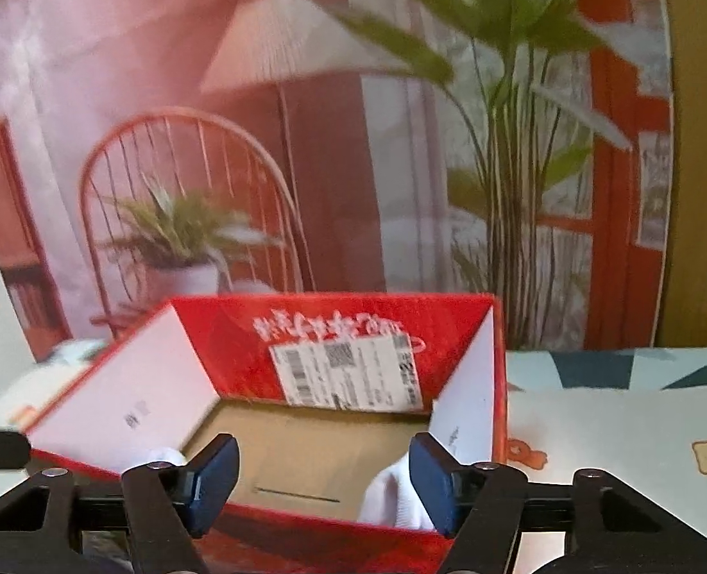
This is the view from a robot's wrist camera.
Report the point-to-point distance between the box seen at <244, 331> and pixel <666, 54>.
59.9 centimetres
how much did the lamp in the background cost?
can't tell from the photo
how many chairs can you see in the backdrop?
there's one chair.
Depth of pixel <623, 121> from the viewer?
50.4 centimetres
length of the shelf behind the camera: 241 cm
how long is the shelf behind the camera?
it's 241 cm long.
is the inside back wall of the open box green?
no, it's red.
Checking: how far is the box seen at <244, 331> from my camera right now?
44.7 centimetres
